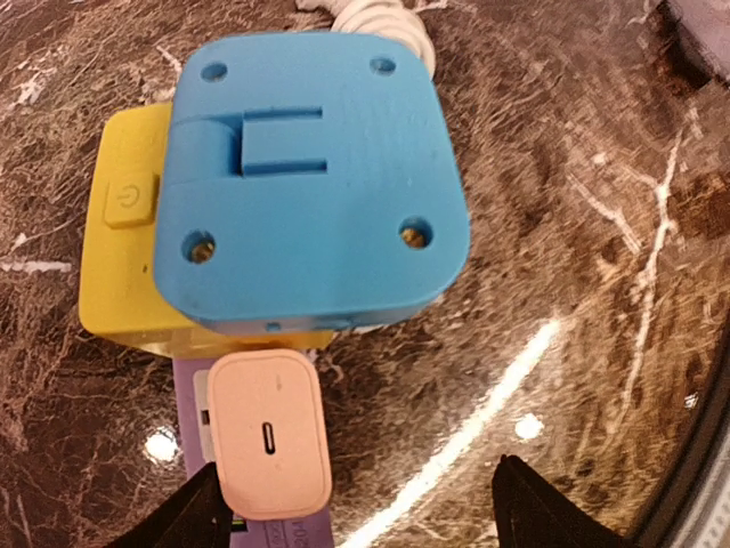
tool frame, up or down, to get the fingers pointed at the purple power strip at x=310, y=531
down

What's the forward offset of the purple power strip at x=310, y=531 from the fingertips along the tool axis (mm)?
7mm

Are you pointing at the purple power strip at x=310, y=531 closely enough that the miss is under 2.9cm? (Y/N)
N

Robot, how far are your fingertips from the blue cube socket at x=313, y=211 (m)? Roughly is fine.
0.07m

